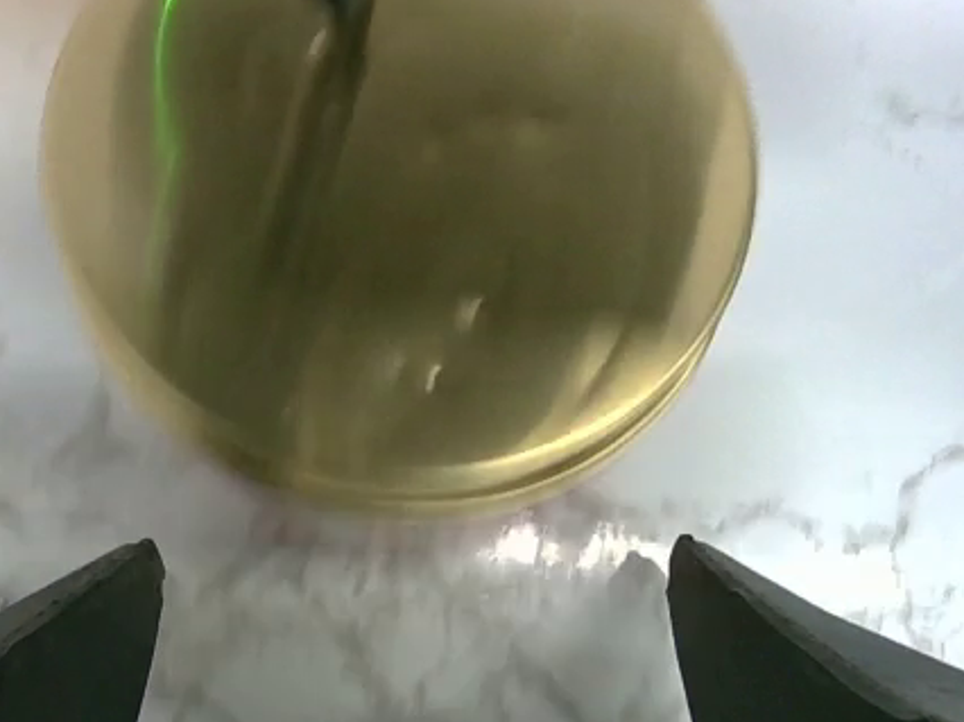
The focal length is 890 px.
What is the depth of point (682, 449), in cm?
16.4
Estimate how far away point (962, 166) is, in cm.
17.8
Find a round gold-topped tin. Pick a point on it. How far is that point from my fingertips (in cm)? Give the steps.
Where the fingertips would meet: pixel (410, 567), depth: about 14.9 cm
Round gold-topped tin: pixel (505, 284), depth: about 9.8 cm
Forward = object depth - fingertip depth = 9.8 - 14.9 = -5.1 cm
Right of the fingertips: about 1.1 cm
Down from the fingertips: about -3.8 cm
Straight-line distance = sqrt(forward^2 + right^2 + down^2) = sqrt((-5.1)^2 + 1.1^2 + (-3.8)^2) = 6.5 cm
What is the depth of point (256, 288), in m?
0.098
